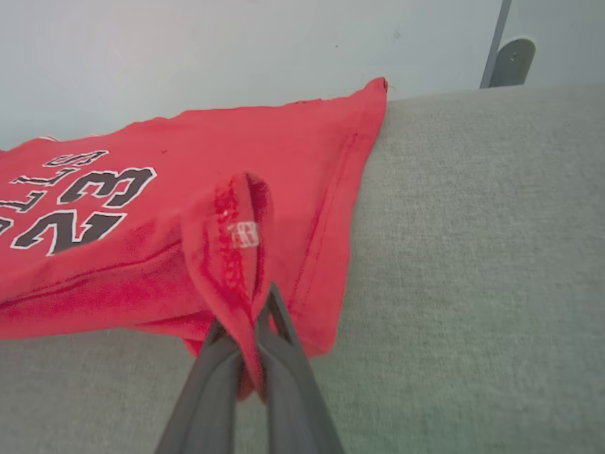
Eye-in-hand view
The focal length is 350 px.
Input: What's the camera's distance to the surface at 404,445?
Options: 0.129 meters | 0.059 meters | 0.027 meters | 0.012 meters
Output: 0.129 meters
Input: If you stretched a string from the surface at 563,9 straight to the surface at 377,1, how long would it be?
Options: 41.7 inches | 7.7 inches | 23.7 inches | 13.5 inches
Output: 7.7 inches
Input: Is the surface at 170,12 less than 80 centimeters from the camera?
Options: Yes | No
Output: Yes
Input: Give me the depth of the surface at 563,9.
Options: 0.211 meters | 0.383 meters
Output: 0.383 meters
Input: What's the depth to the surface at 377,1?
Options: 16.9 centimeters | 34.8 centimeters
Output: 34.8 centimeters
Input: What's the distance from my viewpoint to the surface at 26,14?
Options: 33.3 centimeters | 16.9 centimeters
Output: 33.3 centimeters
